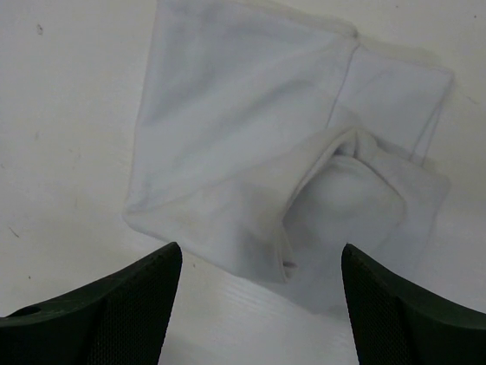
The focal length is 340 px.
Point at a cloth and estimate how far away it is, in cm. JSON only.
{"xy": [261, 171], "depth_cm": 20.4}
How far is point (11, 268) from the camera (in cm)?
29.8
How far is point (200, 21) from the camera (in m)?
0.221
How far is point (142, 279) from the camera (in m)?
0.104
